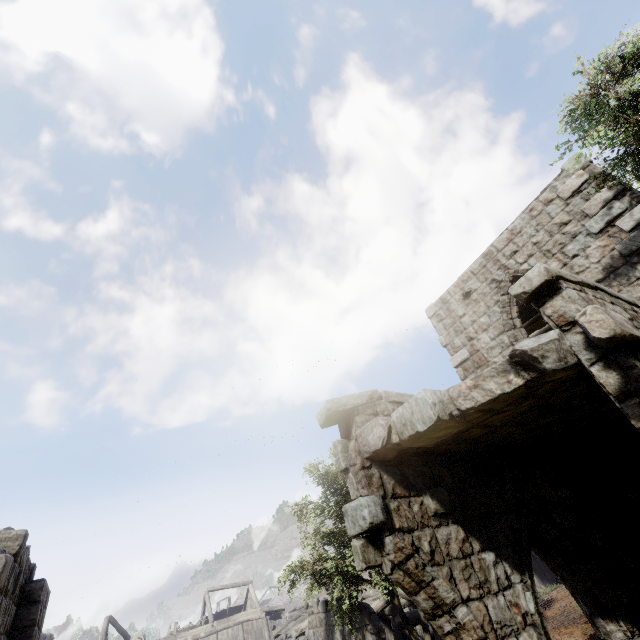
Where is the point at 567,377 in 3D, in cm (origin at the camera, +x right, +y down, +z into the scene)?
(297, 69, 383)

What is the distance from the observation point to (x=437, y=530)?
4484 millimetres

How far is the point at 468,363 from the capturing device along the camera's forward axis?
390 inches

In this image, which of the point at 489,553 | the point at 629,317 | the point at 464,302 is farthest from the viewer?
the point at 464,302

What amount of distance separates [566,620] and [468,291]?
38.9 feet

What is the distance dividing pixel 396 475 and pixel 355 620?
10.1 meters

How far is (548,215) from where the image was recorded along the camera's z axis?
8.47m

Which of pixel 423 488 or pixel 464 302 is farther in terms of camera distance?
pixel 464 302

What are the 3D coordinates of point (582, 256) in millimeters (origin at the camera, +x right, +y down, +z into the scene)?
(6271, -1517, 7645)

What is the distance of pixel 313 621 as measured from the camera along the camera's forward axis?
528 inches

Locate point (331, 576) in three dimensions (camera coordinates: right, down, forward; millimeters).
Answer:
(383, 8548, 10664)

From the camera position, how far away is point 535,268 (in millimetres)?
3736

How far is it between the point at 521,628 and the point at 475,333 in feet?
23.3

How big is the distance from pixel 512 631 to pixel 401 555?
1.71 meters

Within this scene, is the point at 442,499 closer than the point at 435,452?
Yes

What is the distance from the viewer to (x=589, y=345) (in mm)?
3287

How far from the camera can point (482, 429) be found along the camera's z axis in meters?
4.77

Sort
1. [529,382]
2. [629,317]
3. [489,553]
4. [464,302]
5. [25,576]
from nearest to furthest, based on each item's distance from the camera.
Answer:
[529,382] → [629,317] → [489,553] → [25,576] → [464,302]

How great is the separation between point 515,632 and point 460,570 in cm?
88

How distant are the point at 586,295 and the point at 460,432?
238 centimetres

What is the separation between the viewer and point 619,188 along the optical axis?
7164 millimetres

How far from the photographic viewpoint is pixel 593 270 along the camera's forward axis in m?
7.41

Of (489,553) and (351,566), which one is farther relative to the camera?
(351,566)
